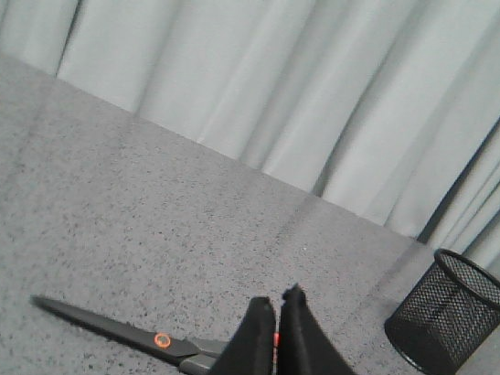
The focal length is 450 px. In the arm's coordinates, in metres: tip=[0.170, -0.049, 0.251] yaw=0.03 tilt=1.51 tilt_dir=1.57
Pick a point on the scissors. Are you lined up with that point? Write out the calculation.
Scissors: pixel (194, 356)
Where the gripper would land if it went straight down: below the image
Gap right in the image ≈ 0.019 m
Gap up in the image ≈ 0.133 m
Image right, in the arm's axes = (cos(yaw), sin(yaw)) = (cos(0.03), sin(0.03)) = (1.000, 0.030)
Image up, in the arm's axes = (-sin(yaw), cos(yaw)) = (-0.030, 1.000)
Move = gap right × image right + gap up × image up = 0.019 × (1.000, 0.030) + 0.133 × (-0.030, 1.000) = (0.015, 0.134) m
Goal = tip + move = (0.170, -0.049) + (0.015, 0.134) = (0.185, 0.085) m
Length of the move = √(0.015² + 0.134²) = 0.135 m
Lined up (within 0.02 m)? 0.135 ≥ 0.02, so no
